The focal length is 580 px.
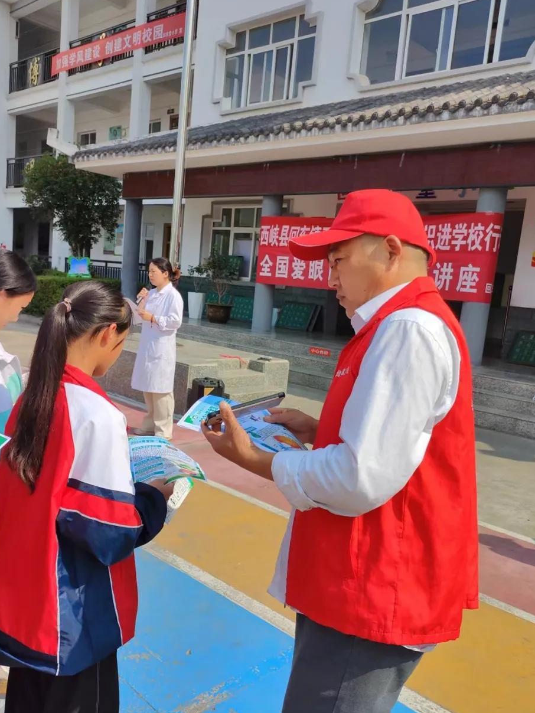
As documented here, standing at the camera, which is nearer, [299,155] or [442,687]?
[442,687]

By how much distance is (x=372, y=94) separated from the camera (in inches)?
398

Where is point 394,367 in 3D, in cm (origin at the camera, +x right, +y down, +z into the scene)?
(24, 2, 110)

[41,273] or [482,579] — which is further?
[41,273]

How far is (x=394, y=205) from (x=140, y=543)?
103 cm

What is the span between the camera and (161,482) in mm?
1542

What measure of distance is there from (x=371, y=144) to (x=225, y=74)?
5602mm

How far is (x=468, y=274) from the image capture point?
26.3ft

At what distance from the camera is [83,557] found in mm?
1372

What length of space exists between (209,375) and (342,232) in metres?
5.21

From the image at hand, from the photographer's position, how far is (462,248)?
8.09 meters

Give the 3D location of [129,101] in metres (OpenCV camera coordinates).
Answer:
(-4.28, -7.86, 18.25)

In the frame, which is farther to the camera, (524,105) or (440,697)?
(524,105)

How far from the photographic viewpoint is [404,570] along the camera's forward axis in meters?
1.16

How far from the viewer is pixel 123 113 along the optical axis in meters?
18.5

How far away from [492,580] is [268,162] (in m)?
8.46

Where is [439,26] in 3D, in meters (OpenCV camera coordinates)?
(2.72, -5.22, 9.45)

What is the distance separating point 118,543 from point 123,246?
12.3 metres

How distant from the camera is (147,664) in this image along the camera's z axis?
231 cm

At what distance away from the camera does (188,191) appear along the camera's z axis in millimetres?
11685

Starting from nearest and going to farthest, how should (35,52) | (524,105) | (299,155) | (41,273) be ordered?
(524,105) < (299,155) < (41,273) < (35,52)

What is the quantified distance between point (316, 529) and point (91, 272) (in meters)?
15.4

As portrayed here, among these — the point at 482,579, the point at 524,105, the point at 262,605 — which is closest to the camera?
the point at 262,605
